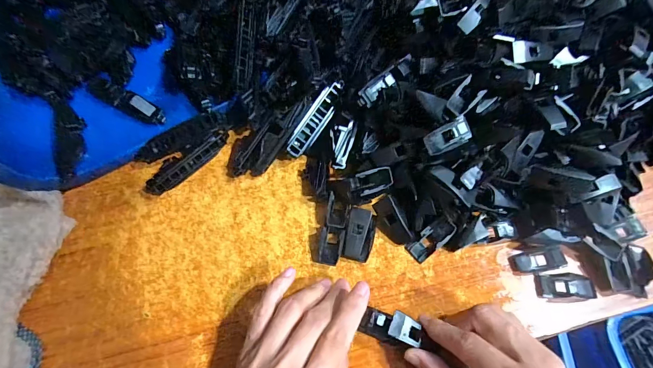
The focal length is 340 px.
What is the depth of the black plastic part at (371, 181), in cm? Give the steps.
Opposite edges: (351, 187), (392, 176)
Real size ~ 3.4 cm
Apparent size = sqrt((392 - 351)**2 + (187 - 176)**2) = 42 px
Depth = focal length * real size / apparent size = 340 * 3.4 / 42 = 27.5 cm
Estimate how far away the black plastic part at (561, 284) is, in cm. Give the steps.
Opposite edges: (534, 286), (593, 286)
Real size ~ 4.7 cm
Apparent size = 593 - 534 = 59 px
Depth = focal length * real size / apparent size = 340 * 4.7 / 59 = 27.1 cm
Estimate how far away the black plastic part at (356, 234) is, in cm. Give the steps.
Opposite edges: (364, 208), (355, 261)
Real size ~ 4.4 cm
Apparent size = sqrt((364 - 355)**2 + (261 - 208)**2) = 54 px
Depth = focal length * real size / apparent size = 340 * 4.4 / 54 = 27.7 cm
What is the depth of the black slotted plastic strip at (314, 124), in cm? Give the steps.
Opposite edges: (341, 82), (290, 155)
Real size ~ 7.9 cm
Apparent size = sqrt((341 - 290)**2 + (155 - 82)**2) = 89 px
Depth = focal length * real size / apparent size = 340 * 7.9 / 89 = 30.2 cm
